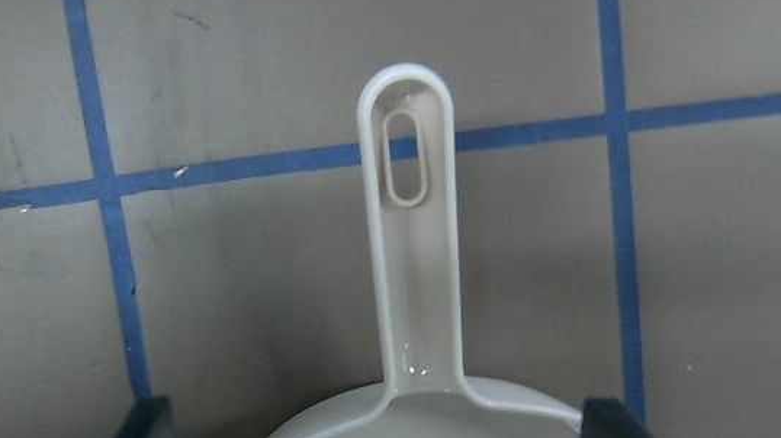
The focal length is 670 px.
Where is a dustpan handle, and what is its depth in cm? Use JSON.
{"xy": [411, 229], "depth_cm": 31.4}
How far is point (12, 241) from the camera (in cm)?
31.6
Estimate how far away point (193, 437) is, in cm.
32.4
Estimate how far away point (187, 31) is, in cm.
30.7
